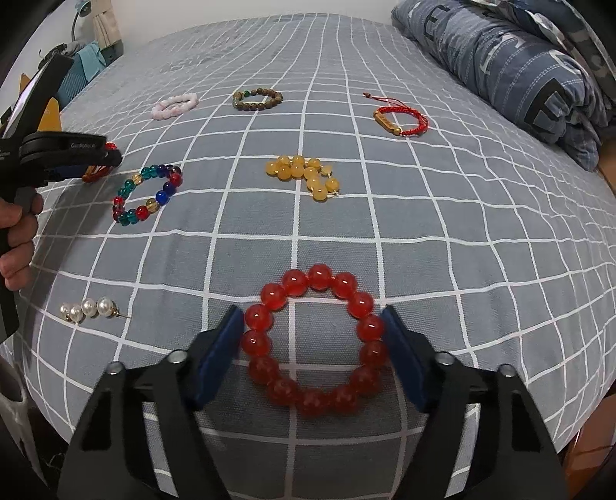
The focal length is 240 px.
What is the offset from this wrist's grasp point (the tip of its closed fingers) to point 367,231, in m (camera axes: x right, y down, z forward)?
(0.031, -0.048, 0.013)

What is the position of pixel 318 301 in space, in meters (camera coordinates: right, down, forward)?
(0.002, 0.026, 0.118)

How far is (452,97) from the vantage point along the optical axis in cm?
31.3

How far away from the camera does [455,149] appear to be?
19.5 cm

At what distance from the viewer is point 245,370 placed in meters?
0.10

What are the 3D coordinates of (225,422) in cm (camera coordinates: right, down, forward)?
(-4.0, 7.7, 8.0)

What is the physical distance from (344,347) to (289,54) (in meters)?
0.59

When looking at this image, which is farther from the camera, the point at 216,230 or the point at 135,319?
the point at 216,230

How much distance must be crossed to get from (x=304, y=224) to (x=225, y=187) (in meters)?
0.06

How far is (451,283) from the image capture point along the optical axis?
0.410ft

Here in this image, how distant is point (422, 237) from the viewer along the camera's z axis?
0.14m

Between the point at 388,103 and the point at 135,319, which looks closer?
the point at 135,319

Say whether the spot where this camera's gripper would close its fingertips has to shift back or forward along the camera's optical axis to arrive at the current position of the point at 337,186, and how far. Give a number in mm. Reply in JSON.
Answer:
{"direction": "forward", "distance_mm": 30}

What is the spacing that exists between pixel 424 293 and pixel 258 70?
1.412ft

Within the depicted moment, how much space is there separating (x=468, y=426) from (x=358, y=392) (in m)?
0.07

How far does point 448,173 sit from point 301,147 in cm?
12.9

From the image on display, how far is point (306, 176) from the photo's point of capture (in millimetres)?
162

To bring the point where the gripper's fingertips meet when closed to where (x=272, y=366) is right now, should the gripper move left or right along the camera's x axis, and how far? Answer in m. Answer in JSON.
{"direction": "left", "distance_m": 0.019}

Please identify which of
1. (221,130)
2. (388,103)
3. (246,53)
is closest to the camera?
(221,130)

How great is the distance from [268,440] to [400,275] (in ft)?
0.36

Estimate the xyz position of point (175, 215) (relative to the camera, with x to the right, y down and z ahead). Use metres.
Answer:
(-0.095, -0.024, 0.140)

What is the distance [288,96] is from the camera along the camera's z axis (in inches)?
9.34

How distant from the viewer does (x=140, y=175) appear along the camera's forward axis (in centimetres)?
15.9

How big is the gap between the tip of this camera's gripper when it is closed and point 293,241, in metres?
0.04

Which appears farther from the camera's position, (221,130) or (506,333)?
(221,130)

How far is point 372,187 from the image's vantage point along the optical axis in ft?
0.53

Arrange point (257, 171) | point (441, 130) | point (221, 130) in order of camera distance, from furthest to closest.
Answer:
point (441, 130), point (221, 130), point (257, 171)
